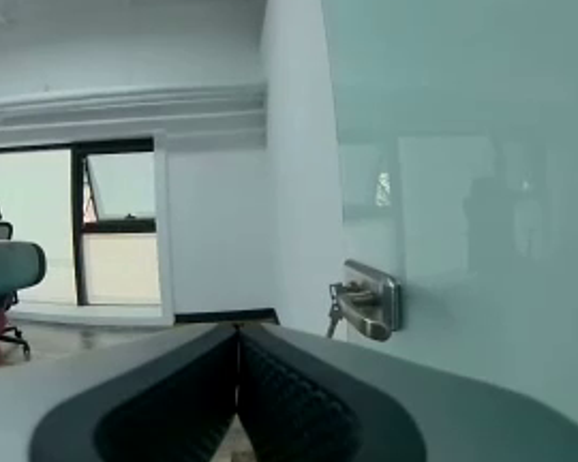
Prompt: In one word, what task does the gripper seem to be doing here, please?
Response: Opening

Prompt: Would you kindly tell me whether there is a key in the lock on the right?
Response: Yes, there is.

Prompt: Please determine whether point (118, 144) is closer to the camera than point (489, 281).
Response: No.

Prompt: So how far away from us is the handle at (364, 306) in this picture? Round it. Tell me briefly.
Response: The depth is 0.5 m.

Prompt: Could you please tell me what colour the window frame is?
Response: Black

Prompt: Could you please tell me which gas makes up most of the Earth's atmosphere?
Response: Nitrogen

Prompt: What's the camera's distance to point (144, 157)? Round it. Tell me briefly.
Response: Roughly 2.7 m.

